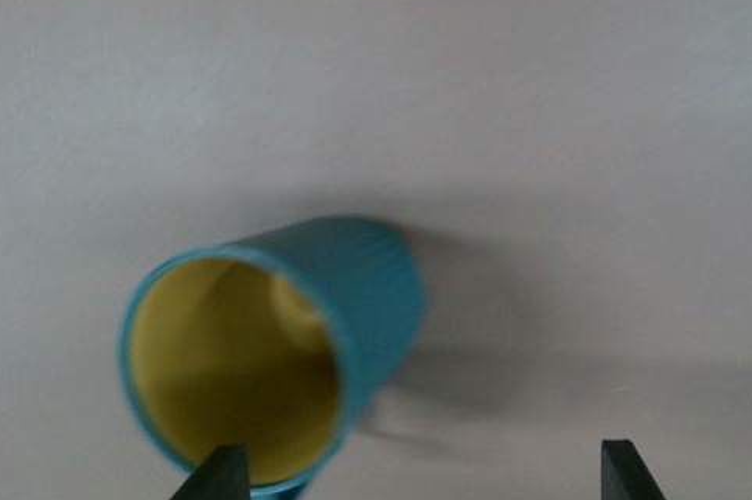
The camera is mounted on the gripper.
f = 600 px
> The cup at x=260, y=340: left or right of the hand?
Left
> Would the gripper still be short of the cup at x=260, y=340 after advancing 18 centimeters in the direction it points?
No
